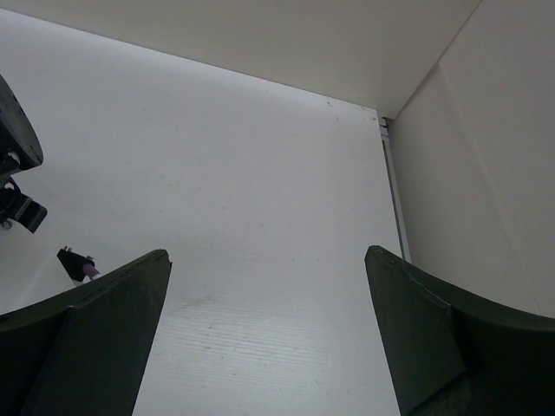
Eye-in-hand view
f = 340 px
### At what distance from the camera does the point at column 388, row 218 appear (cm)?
Looks like 56.9 centimeters.

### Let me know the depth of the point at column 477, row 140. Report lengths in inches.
19.3 inches from the camera.

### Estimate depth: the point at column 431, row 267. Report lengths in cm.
53.4 centimeters, roughly.

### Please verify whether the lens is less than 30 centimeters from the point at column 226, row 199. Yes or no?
No.

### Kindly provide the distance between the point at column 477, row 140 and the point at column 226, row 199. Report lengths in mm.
~372 millimeters

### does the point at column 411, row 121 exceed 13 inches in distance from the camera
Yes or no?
Yes.

